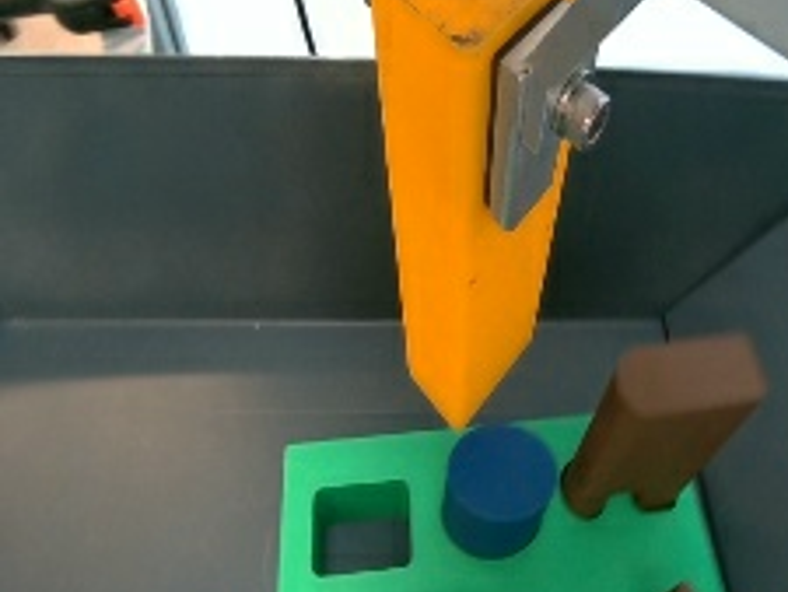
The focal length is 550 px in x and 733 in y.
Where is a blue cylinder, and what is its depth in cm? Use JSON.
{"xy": [499, 485], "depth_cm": 25.5}
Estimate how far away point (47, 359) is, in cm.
37.9
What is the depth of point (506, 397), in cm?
38.2
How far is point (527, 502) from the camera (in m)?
0.251
